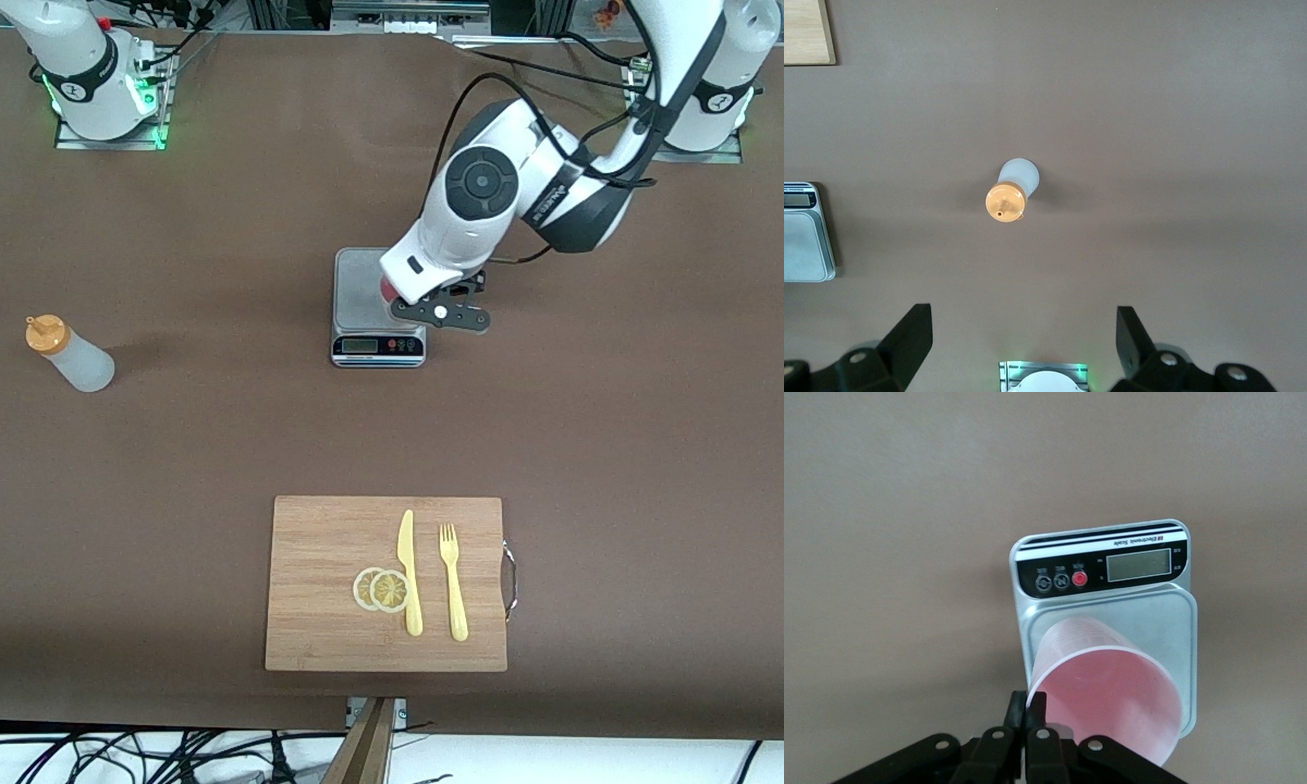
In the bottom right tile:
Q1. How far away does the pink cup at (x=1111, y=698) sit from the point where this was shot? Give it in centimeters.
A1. 23.0 centimeters.

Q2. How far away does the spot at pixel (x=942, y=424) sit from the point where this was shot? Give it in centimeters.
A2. 23.3 centimeters.

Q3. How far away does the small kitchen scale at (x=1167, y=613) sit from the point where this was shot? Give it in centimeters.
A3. 25.8 centimeters.

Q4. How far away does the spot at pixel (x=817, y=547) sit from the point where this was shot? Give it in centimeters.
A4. 24.4 centimeters.

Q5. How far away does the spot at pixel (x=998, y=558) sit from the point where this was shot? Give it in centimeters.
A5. 26.4 centimeters.

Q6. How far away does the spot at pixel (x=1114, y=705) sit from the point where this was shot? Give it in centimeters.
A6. 22.2 centimeters.

